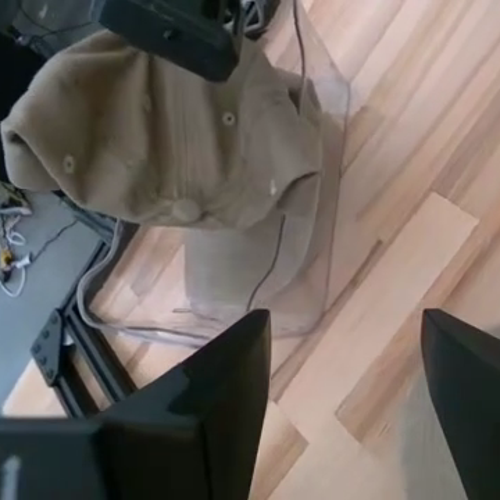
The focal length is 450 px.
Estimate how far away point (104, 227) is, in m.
0.461
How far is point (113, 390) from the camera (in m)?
0.424
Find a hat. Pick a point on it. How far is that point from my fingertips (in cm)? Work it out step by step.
Where the fingertips would meet: at (349, 333), depth ≈ 11.0 cm
Hat: at (170, 147), depth ≈ 27.2 cm
Ahead = object depth - fingertip depth = 27.2 - 11.0 = 16.2 cm
Right of the fingertips ≈ -9.4 cm
Down from the fingertips ≈ -8.4 cm
Distance = √(ahead² + right² + down²) = √(16.2² + (-9.4)² + (-8.4)²) = 20.5 cm
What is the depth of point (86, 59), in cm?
23.8
